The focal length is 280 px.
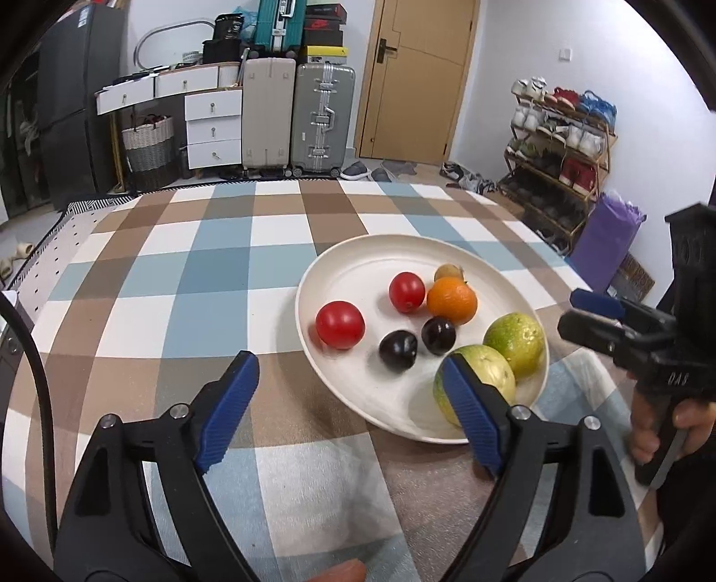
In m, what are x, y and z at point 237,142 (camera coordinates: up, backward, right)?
(1.031, -1.739, -0.839)

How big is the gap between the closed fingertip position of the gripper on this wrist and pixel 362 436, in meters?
0.085

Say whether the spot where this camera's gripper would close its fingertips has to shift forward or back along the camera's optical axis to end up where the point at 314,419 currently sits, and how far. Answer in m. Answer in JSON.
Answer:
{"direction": "forward", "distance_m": 0.046}

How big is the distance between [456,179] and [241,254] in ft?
9.105

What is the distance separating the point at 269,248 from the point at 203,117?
1920mm

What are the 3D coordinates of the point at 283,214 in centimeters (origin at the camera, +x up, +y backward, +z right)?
(9.9, -39.4, -10.0)

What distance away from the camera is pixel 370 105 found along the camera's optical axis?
233.0 cm

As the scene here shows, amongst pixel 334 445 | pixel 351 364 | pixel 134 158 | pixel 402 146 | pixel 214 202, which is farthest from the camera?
pixel 402 146

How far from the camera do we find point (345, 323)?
208 millimetres

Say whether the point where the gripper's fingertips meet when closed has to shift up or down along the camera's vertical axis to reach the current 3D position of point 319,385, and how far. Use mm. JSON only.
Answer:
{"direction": "down", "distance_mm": 45}

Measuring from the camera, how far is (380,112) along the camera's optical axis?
239.6 centimetres

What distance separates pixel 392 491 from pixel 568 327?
19.6 cm

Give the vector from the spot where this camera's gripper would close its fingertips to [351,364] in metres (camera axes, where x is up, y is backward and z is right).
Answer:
(-0.031, -0.082, 0.001)

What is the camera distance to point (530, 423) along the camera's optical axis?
60 millimetres

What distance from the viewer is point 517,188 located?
5.960 ft

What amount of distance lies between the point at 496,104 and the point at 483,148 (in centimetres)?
52.9

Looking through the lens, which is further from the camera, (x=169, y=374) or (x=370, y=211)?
(x=370, y=211)

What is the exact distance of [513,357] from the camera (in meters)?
0.174

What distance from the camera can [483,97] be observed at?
7.123ft

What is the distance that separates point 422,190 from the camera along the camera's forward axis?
0.557 metres

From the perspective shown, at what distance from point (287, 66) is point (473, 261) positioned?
6.375 ft

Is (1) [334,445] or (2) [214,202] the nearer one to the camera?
(1) [334,445]

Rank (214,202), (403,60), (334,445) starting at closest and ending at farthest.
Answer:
(334,445) < (214,202) < (403,60)

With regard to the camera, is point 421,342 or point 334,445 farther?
point 421,342

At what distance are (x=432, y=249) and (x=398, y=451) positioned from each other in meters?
0.236

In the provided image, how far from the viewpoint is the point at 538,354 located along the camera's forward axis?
174mm

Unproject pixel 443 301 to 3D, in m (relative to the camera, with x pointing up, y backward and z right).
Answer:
(-0.018, -0.234, 0.082)
